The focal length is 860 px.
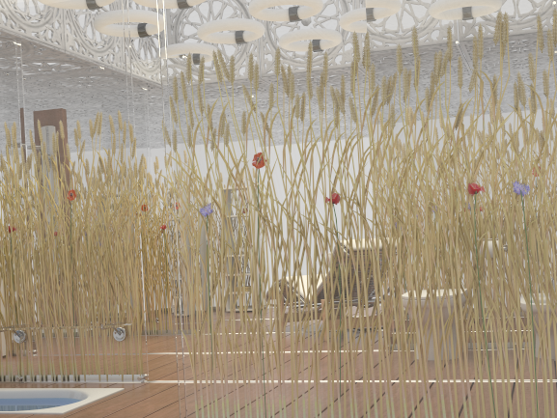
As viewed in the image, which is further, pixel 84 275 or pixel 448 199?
pixel 84 275

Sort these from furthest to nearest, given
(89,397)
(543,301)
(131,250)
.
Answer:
(131,250), (89,397), (543,301)

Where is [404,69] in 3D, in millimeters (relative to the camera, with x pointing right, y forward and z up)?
(531, 3615, 588)

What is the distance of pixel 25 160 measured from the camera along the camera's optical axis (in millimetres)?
5592

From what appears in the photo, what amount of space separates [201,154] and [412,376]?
1.35 meters

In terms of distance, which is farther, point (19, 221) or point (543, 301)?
point (19, 221)

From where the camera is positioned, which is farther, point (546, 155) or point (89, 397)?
point (89, 397)

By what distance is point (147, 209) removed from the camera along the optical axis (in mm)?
8077

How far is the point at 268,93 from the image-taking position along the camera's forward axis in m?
3.79

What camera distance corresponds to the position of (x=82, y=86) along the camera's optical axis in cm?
548

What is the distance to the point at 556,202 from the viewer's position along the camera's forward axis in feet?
11.3

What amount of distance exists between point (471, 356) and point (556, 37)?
1.33 m

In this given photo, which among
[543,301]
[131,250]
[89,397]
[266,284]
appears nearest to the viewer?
[543,301]

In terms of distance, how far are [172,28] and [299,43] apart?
0.62m

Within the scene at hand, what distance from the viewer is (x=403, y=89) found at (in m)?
3.62

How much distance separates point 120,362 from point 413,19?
116 inches

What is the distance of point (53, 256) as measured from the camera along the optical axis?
552 centimetres

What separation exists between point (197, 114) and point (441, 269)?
4.24 feet

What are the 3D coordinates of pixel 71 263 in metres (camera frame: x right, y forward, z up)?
(-1.33, 5.48, -0.35)

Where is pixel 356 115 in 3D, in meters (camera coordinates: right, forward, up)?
(0.33, 3.67, 0.40)

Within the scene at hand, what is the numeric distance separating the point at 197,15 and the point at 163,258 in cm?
440

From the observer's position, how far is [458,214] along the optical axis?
354 cm

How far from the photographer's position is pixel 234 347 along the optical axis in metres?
3.82
